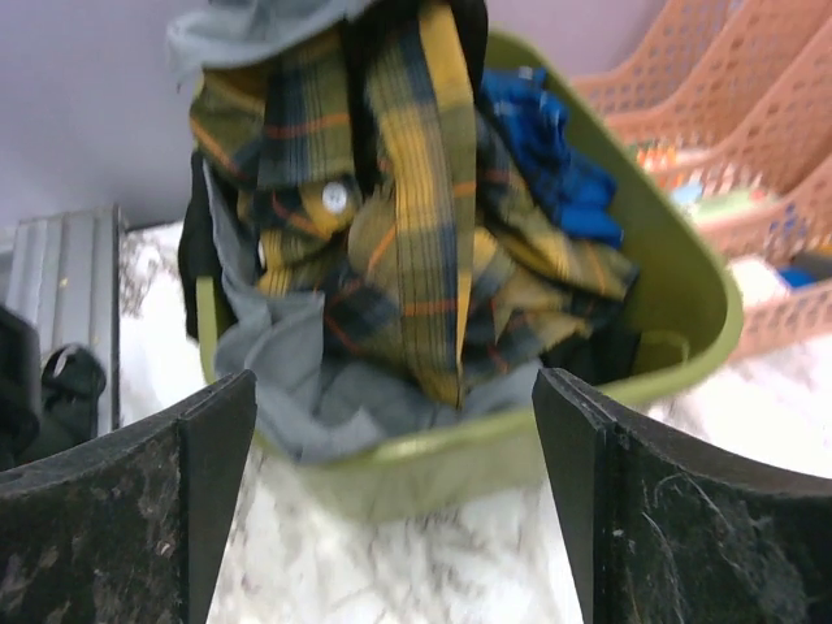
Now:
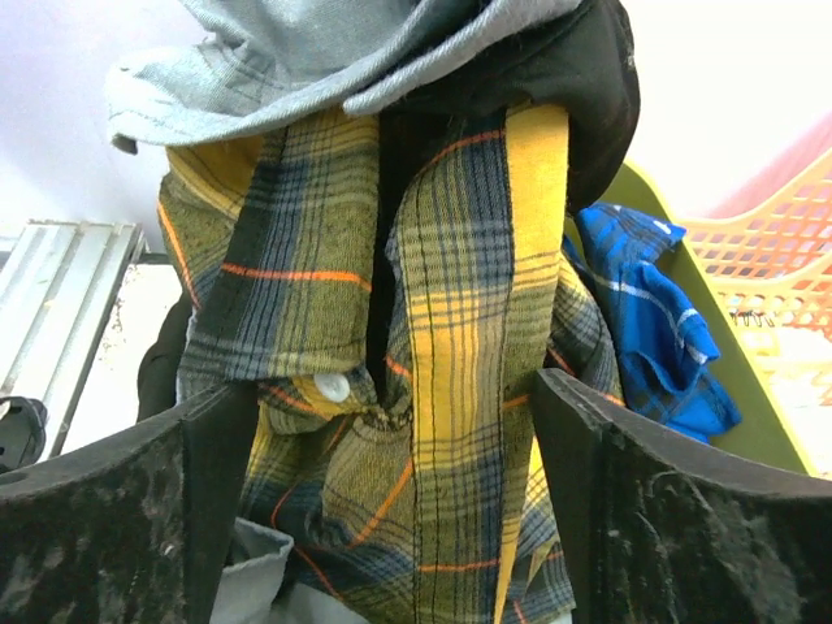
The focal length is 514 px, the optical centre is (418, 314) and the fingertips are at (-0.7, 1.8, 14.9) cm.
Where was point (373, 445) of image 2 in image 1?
[372, 210]
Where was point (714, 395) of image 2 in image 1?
[600, 175]
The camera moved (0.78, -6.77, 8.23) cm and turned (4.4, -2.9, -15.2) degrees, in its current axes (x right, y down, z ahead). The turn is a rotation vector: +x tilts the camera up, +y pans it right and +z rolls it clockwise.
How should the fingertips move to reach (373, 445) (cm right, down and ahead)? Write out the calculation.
Same point in image 1: (372, 210)
Lens distortion: small
Without the rotation = (372, 210) rotated by (-4.4, 2.9, 15.2) degrees = (422, 245)
Disparity in y = 245 − 445 = -200 px
Pixels from centre = 245 − 314 = -69 px
Depth = (focal length × move down − pixels from centre × move ahead) ÷ disparity = (514 × (-6.77) − (-69) × 8.23) ÷ (-200) = (-3479.78 − (-567.87)) ÷ (-200) = -2911.91 ÷ (-200) = 14.6 cm
Right of the camera = (x − centre x) × depth ÷ focal length = (373 − 418) × 14.6 ÷ 514 = -1.3 cm
Down from the camera = (y − centre y) × depth ÷ focal length = (445 − 314) × 14.6 ÷ 514 = 3.7 cm
From the fingertips = (right, down, depth) − fingertips = (-1.3, 3.7, 14.6) − (-0.7, 1.8, 14.9) = (-0.6, 1.9, -0.3) cm
Between the fingers? yes
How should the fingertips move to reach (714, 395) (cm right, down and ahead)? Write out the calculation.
Same point in image 1: (600, 175)
Lens distortion: small
Without the rotation = (600, 175) rotated by (-4.4, 2.9, 15.2) degrees = (652, 270)
Disparity in y = 270 − 395 = -125 px
Pixels from centre = 270 − 314 = -44 px
Depth = (focal length × move down − pixels from centre × move ahead) ÷ disparity = (514 × (-6.77) − (-44) × 8.23) ÷ (-125) = (-3479.78 − (-362.12)) ÷ (-125) = -3117.66 ÷ (-125) = 24.9 cm
Right of the camera ≈ 14.5 cm
Down from the camera ≈ 4.0 cm
From the fingertips = (right, down, depth) − fingertips = (14.5, 4.0, 24.9) − (-0.7, 1.8, 14.9) = (15.2, 2.2, 10.0) cm
Between the fingers? no
